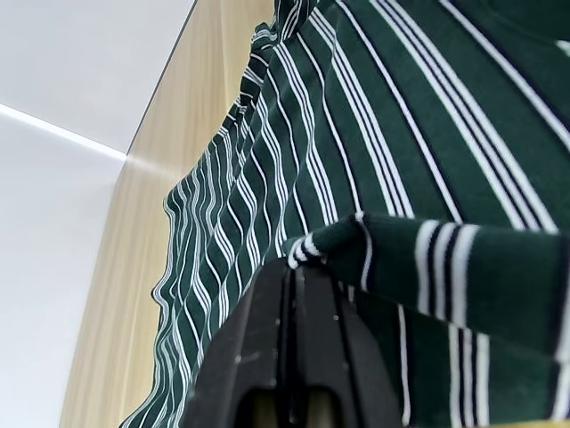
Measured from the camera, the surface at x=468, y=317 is 8.1 centimetres away.
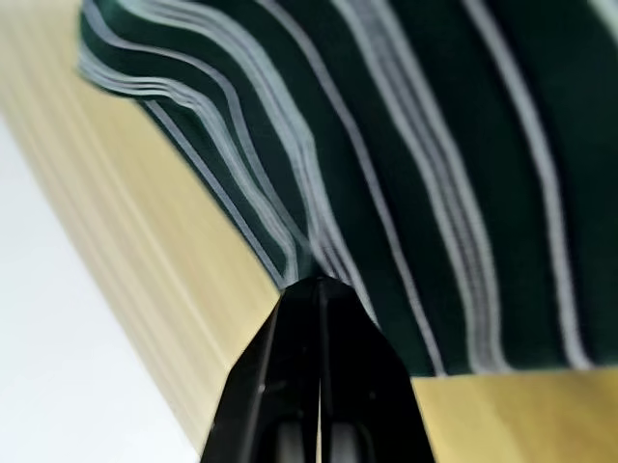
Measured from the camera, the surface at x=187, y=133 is 14.7 centimetres away.
